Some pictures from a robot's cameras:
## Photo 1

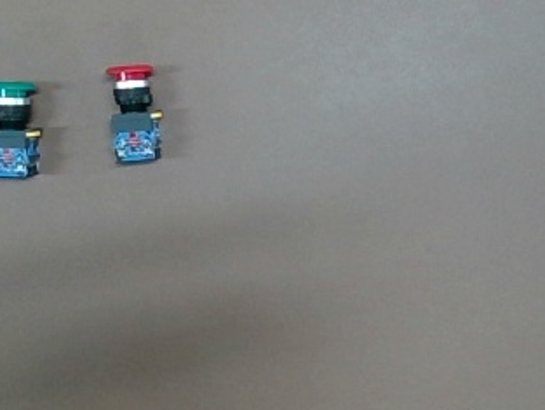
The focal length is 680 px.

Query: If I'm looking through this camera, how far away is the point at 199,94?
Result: about 56.6 cm
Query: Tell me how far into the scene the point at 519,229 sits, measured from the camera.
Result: about 57.0 cm
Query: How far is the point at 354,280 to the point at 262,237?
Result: about 8.7 cm
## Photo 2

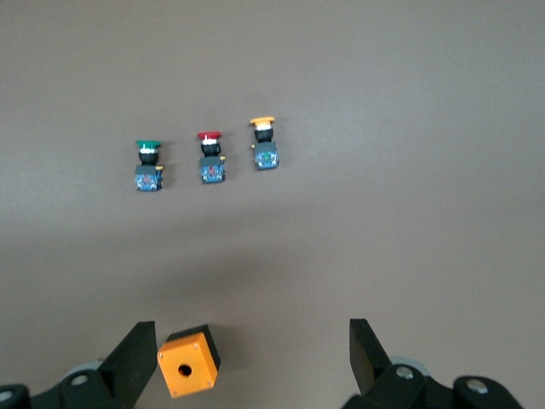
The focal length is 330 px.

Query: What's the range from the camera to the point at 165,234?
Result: about 55.5 cm
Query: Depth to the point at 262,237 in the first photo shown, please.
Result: about 57.8 cm
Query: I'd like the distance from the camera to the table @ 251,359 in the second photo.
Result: about 57.8 cm
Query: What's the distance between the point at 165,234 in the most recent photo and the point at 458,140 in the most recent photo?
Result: about 50.2 cm
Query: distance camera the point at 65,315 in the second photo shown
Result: about 57.8 cm
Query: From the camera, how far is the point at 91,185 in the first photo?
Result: about 57.8 cm
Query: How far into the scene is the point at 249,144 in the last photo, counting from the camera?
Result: about 53.4 cm
